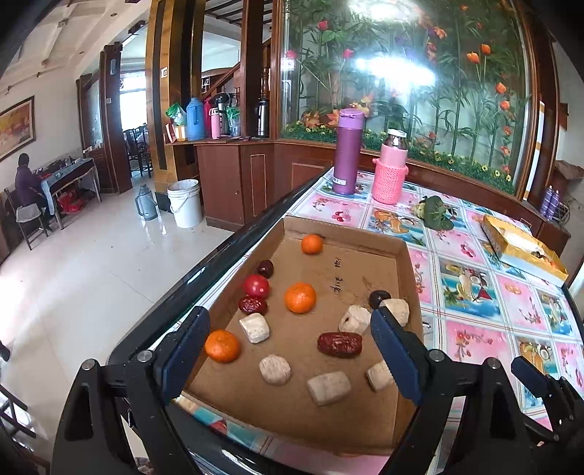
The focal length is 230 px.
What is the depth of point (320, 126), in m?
1.31
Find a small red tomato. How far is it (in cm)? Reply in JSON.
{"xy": [256, 286], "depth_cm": 25.3}
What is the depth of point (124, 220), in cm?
197.8
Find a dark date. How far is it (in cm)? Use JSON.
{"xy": [333, 344], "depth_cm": 19.5}
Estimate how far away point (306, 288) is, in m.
0.24
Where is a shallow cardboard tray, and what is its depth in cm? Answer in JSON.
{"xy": [357, 262], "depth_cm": 33.1}
